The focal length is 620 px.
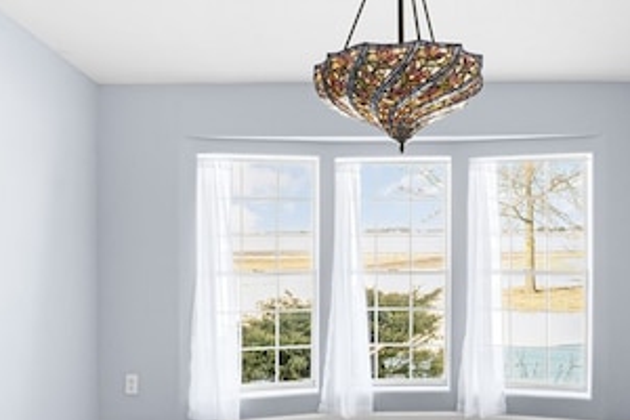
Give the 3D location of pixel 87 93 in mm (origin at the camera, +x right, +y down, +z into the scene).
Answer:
(-1524, -793, 4580)

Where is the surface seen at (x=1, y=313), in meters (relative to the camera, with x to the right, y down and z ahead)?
(-1.60, 0.55, 3.49)

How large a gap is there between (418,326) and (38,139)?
9.32 feet

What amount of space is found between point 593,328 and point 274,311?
7.78 feet

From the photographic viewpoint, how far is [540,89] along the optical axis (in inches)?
172

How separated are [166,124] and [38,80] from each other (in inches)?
37.6

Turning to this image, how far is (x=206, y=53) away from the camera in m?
4.00

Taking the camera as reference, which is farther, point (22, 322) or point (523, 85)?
point (523, 85)

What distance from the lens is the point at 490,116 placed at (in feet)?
14.4

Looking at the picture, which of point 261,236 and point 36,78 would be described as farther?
point 261,236

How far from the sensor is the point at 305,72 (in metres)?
4.31

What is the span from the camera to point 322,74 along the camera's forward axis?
7.15 feet

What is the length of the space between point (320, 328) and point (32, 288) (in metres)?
1.94

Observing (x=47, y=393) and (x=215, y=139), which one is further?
(x=215, y=139)

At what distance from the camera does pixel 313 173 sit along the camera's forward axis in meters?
4.83

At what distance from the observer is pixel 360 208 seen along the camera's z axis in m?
4.71

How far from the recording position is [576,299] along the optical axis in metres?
4.40

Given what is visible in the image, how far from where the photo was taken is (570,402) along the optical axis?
4290 mm

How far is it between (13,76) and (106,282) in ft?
5.26

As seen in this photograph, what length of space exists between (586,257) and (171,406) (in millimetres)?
3190

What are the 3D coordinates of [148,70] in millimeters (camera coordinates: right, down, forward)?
(-1073, -922, 4381)
